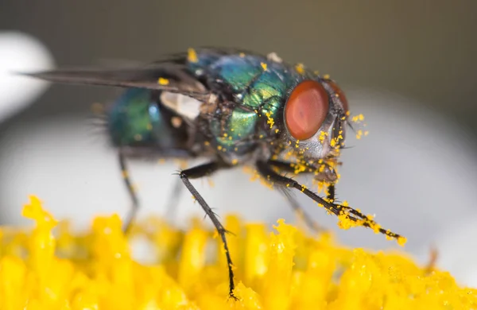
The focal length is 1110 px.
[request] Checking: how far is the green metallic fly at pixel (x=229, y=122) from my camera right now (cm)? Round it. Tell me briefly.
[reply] The green metallic fly at pixel (x=229, y=122) sits about 4 cm away.
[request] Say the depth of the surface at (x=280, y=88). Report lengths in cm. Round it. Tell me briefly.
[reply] Maybe 4 cm.
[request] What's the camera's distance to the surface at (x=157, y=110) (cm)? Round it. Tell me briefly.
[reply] Looks like 4 cm.
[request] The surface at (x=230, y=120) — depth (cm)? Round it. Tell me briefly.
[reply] About 4 cm.
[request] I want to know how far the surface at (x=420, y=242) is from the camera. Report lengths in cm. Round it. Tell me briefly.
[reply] About 5 cm from the camera.
